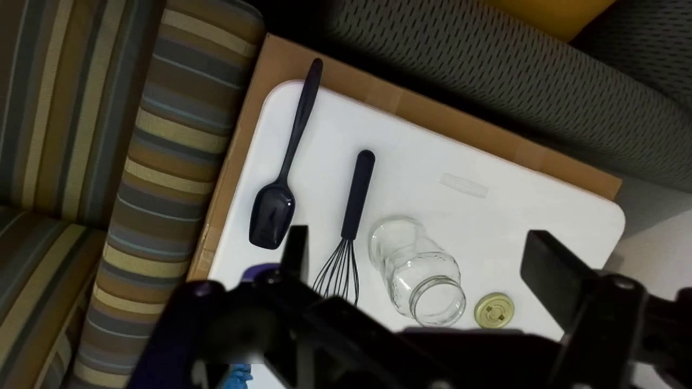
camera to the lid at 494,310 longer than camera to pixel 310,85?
yes
